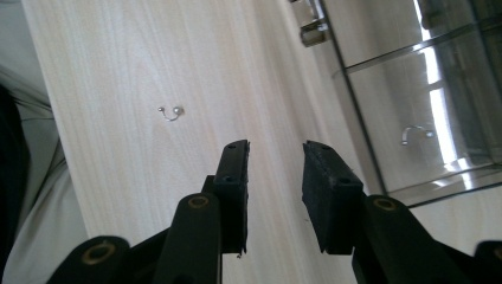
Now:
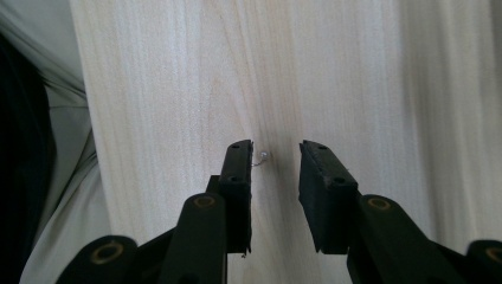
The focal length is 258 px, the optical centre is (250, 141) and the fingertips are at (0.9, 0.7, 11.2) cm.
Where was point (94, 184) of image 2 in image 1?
[65, 183]
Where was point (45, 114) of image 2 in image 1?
[18, 125]
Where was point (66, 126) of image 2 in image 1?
[38, 135]
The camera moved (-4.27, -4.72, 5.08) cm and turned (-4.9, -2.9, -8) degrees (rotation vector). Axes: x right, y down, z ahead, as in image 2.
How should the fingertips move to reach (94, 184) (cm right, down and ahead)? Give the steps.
In image 1: (65, 183)
Lens distortion: small
With the camera's turn undone = (65, 183) rotated by (4.9, 2.9, 8) degrees = (83, 136)
Parallax in y = 136 - 184 = -48 px
Pixels from centre = 136 - 141 = -5 px
Depth = (focal length * move down - pixels from centre * move ahead) / parallax = (258 * (-4.72) - (-5) * 5.08) / (-48) = (-1217.76 - (-25.4)) / (-48) = -1192.36 / (-48) = 24.8 cm
Right of the camera ≈ -15.2 cm
Down from the camera ≈ 4.1 cm
From the fingertips = (right, down, depth) - fingertips = (-15.2, 4.1, 24.8) - (0.9, 0.7, 11.2) = (-16.1, 3.4, 13.6) cm
Between the fingers? no
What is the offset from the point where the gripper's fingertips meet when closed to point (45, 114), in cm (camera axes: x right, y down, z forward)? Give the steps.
In image 1: (18, 125)
Lens distortion: small
With the camera's turn undone = (18, 125) rotated by (4.9, 2.9, 8) degrees = (43, 73)
Parallax in y = 73 - 114 = -41 px
Pixels from centre = 73 - 141 = -68 px
Depth = (focal length * move down - pixels from centre * move ahead) / parallax = (258 * (-4.72) - (-68) * 5.08) / (-41) = (-1217.76 - (-345.44)) / (-41) = -872.32 / (-41) = 21.3 cm
Right of the camera ≈ -17.1 cm
Down from the camera ≈ -2.3 cm
From the fingertips = (right, down, depth) - fingertips = (-17.1, -2.3, 21.3) - (0.9, 0.7, 11.2) = (-18.0, -3.0, 10.1) cm
Between the fingers? no
